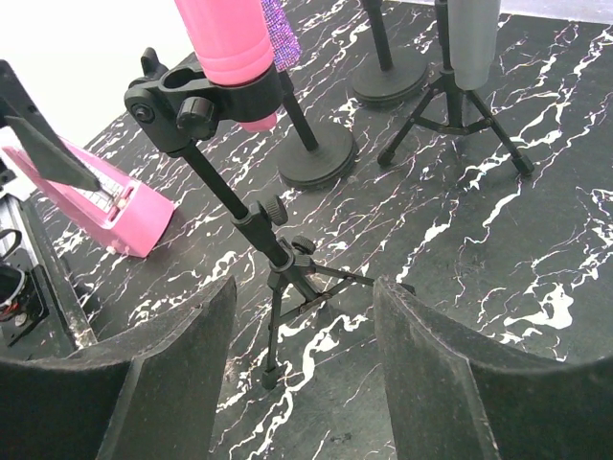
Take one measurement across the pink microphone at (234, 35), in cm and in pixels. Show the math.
Real span ≈ 3.0 cm
Edge pixels: (194, 46), (266, 27)
Span in pixels = √((266 − 194)² + (46 − 27)²) = 74 px
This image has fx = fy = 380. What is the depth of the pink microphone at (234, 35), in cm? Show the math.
Depth = focal length × real span ÷ span in pixels = 380 × 3.0 ÷ 74 = 15.4 cm
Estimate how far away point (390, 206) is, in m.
0.421
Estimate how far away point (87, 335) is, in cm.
49.2
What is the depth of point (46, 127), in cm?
31.0
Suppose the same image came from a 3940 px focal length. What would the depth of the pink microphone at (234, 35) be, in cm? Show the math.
Depth = focal length × real span ÷ span in pixels = 3940 × 3.0 ÷ 74 = 159.7 cm
